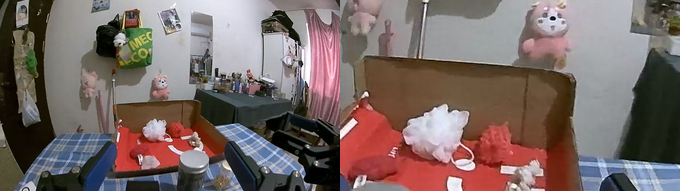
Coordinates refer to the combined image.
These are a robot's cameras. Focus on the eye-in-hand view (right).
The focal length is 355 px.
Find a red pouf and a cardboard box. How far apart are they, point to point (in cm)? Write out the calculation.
Red pouf: at (496, 142), depth ~ 51.9 cm
Cardboard box: at (550, 93), depth ~ 56.2 cm
Difference across the image ~ 11.5 cm
Depth difference = 56.2 - 51.9 = 4.3 cm
Distance = sqrt(difference across the image**2 + depth difference**2) = sqrt(11.5**2 + 4.3**2) = 12.3 cm
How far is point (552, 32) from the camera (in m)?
1.273
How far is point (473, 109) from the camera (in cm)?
59.5
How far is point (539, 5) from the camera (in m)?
1.312
